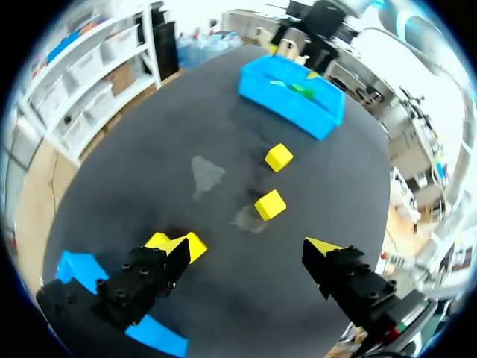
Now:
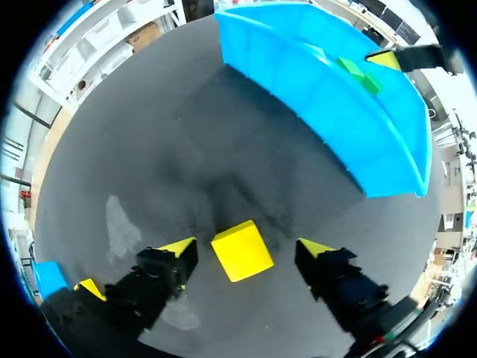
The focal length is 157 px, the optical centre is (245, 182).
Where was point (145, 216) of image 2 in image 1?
[224, 161]
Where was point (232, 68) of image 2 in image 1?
[245, 97]
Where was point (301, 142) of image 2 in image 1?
[284, 124]
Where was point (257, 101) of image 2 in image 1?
[261, 110]
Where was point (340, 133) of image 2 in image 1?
[299, 115]
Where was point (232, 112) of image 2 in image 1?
[253, 115]
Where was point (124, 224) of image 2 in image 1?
[208, 170]
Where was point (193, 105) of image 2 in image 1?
[233, 113]
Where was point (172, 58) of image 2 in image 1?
[204, 88]
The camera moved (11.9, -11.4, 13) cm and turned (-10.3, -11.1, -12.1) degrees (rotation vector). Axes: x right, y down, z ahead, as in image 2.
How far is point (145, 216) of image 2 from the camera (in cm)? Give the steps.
Match in image 1: (224, 161)
Lens distortion: too large to triangulate
Depth: about 12.1 cm
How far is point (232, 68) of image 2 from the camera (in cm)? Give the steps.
Match in image 1: (245, 97)
Lens distortion: too large to triangulate
Depth: about 15.0 cm
